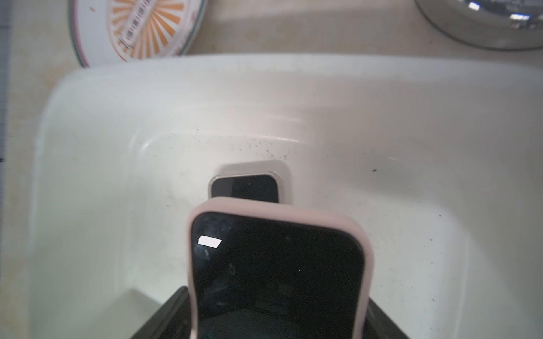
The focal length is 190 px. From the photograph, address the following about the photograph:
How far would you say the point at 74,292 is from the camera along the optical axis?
0.19m

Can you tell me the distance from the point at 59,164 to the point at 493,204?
13.27 inches

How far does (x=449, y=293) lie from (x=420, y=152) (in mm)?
97

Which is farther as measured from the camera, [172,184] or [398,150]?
[172,184]

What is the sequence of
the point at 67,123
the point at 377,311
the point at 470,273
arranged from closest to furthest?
the point at 377,311 < the point at 470,273 < the point at 67,123

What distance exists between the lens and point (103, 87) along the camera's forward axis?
0.492ft

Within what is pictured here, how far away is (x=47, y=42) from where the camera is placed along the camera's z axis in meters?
0.28

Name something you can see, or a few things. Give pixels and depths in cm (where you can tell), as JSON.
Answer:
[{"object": "box floor", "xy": [167, 186], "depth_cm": 21.4}, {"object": "clear-cased phone", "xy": [245, 187]}, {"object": "pink-cased phone", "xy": [276, 263]}]

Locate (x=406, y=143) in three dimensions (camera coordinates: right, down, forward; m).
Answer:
(0.103, -0.025, 0.142)

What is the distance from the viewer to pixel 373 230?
15.3 centimetres

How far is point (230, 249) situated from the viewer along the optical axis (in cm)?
7.1

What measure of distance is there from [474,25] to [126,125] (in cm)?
29.3

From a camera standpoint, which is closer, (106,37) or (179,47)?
(179,47)

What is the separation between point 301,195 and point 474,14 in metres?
0.17

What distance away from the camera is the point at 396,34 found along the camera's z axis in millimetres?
144

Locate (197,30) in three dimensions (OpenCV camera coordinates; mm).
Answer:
(-72, -142, 194)

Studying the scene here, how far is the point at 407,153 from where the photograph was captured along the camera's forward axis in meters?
0.14

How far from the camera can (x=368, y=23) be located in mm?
150
